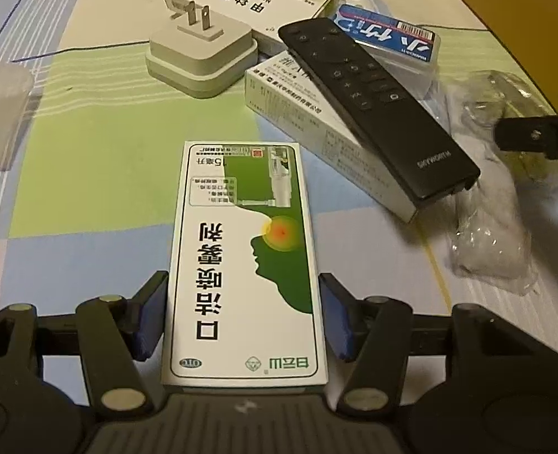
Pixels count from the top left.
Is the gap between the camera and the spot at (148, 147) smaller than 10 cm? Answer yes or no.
No.
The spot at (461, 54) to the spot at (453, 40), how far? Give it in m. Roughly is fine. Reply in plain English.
Straight-line distance, the spot at (461, 54) to the spot at (453, 40): 0.02 m.
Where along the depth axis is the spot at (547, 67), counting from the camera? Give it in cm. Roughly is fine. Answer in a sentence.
The z-distance from the camera to the spot at (547, 67) is 27 cm.
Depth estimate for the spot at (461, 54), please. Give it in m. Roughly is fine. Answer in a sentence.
The spot at (461, 54) appears at a camera distance of 0.30 m.
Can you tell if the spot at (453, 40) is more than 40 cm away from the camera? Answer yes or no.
No.
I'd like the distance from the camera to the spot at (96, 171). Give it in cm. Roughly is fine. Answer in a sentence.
Along the camera's viewing axis, the spot at (96, 171) is 21 cm out.
